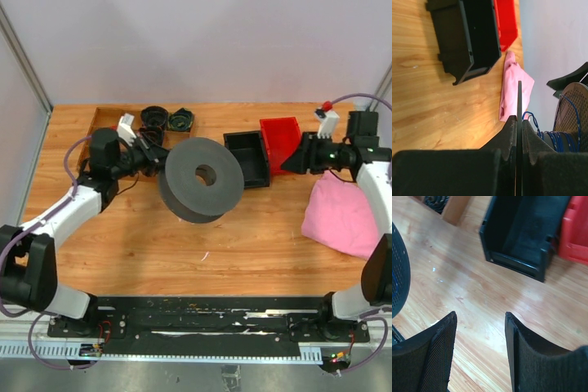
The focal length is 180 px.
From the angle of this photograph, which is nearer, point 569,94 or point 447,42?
point 569,94

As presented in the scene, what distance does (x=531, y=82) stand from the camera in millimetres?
731

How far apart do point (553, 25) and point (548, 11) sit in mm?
62

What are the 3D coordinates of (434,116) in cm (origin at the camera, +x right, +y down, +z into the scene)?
(-10.3, 3.5, 35.7)

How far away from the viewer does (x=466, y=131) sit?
1.427 feet

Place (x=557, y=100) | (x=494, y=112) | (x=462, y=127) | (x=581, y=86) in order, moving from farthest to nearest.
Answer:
(x=557, y=100), (x=494, y=112), (x=462, y=127), (x=581, y=86)

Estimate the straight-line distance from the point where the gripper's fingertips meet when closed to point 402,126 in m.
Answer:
0.23

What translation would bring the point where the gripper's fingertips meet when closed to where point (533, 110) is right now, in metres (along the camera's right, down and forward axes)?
(0.197, 0.043, 0.719)

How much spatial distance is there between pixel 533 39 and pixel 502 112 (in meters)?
0.43

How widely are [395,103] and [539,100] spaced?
0.67m

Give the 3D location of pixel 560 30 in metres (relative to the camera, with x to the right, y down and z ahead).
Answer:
(0.308, -0.295, 0.728)

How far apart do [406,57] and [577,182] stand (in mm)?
330

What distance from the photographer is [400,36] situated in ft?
1.00

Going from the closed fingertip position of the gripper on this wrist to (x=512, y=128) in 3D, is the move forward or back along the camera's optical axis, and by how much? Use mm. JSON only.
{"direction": "back", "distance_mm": 34}

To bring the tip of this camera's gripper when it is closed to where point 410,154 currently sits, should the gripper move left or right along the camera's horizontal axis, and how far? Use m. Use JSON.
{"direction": "left", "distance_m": 0.040}

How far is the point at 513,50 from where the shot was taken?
0.67 m

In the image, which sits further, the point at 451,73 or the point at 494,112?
the point at 494,112

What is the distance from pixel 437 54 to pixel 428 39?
0.03 m

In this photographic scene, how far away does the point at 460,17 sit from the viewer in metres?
0.31

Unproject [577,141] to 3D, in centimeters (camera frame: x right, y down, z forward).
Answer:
(8.2, 4.1, 15.4)

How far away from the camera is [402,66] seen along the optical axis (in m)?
0.31

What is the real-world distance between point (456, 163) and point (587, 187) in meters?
0.02

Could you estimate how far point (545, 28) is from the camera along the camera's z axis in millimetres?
763

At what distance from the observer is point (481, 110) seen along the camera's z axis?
0.49 metres

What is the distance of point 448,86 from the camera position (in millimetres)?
389

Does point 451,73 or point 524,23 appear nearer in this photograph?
point 451,73

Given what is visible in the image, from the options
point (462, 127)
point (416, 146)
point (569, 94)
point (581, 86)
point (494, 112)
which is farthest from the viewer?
point (494, 112)
